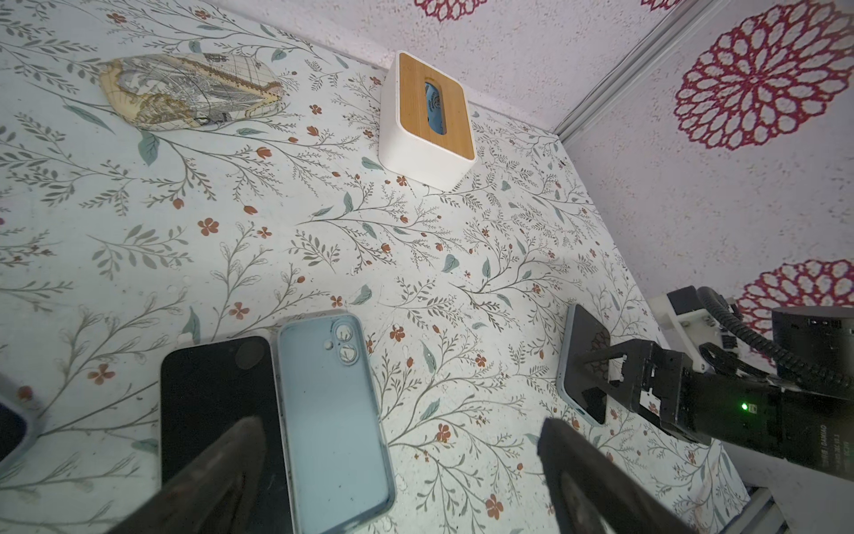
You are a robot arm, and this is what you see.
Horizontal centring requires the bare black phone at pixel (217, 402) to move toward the right.
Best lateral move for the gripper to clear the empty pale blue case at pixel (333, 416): right.
